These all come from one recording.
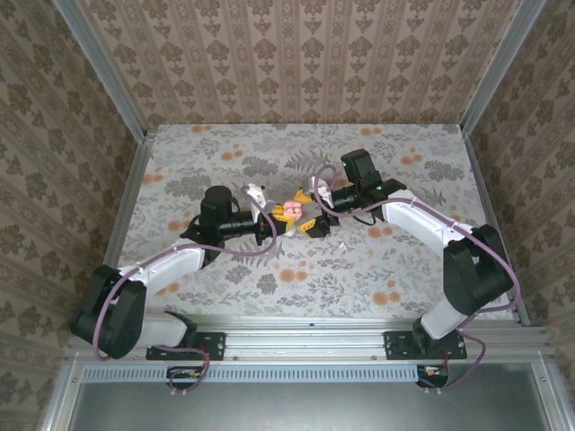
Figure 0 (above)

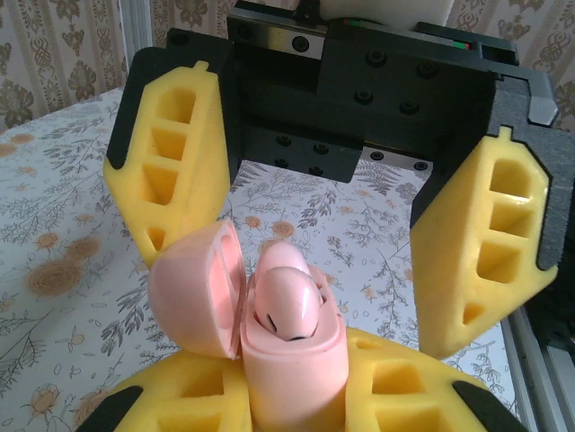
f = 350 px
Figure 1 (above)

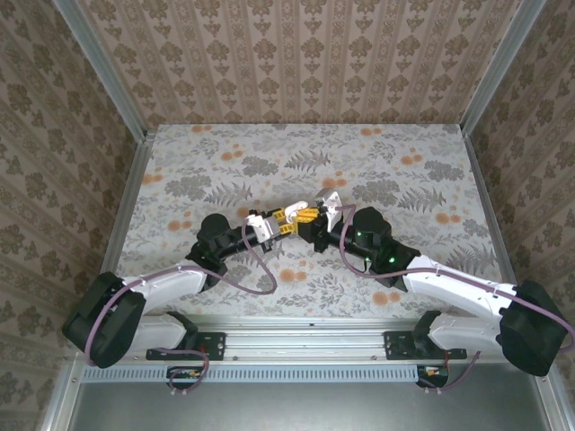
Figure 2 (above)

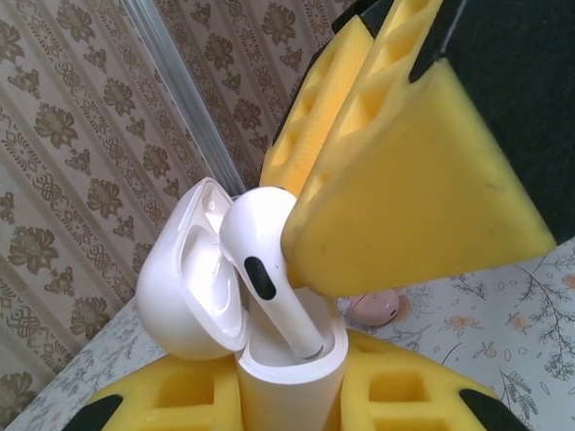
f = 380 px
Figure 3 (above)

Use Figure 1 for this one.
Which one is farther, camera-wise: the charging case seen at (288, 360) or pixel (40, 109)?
pixel (40, 109)
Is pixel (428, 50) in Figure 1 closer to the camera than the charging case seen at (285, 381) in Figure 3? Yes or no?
no
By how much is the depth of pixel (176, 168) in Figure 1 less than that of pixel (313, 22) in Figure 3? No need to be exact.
55 cm
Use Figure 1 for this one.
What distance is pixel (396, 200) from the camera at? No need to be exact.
53 cm
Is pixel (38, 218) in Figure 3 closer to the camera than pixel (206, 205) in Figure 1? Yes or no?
no
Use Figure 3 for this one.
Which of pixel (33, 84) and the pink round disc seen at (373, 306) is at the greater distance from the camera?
pixel (33, 84)
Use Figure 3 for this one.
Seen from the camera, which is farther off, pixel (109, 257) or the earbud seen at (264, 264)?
pixel (109, 257)
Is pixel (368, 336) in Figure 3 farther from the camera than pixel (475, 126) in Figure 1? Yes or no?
no
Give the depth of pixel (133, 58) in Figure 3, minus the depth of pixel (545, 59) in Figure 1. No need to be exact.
17 cm
